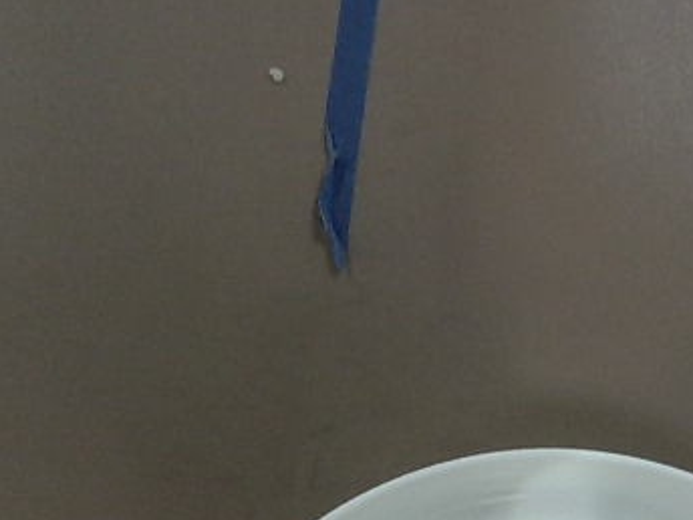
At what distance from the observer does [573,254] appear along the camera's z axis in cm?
23.1

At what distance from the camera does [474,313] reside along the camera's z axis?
23.1cm

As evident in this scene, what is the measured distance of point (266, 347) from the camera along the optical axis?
23.5 centimetres

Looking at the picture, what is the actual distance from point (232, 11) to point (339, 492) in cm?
12.8

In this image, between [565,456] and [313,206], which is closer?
[565,456]

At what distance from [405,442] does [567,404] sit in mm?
41

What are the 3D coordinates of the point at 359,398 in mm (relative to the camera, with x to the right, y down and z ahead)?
(3, 34, 230)

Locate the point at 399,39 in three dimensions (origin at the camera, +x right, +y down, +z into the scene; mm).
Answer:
(14, -58, 247)

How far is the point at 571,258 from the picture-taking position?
23.1cm

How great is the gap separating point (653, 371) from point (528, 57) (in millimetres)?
87

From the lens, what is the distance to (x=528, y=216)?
0.769 ft

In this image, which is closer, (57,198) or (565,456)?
(565,456)

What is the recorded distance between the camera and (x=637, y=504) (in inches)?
8.05

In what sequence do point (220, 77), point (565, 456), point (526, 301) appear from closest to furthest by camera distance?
point (565, 456) → point (526, 301) → point (220, 77)

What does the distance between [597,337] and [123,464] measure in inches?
4.72

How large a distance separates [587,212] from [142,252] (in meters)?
0.113

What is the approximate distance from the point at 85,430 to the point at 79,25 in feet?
0.348

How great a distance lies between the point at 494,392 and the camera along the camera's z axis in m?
0.227

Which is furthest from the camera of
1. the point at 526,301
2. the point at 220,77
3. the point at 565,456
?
the point at 220,77

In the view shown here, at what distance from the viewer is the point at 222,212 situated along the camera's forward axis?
243 mm

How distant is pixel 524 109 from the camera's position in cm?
24.0

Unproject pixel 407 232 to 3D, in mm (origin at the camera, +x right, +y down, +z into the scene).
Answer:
(16, -7, 237)
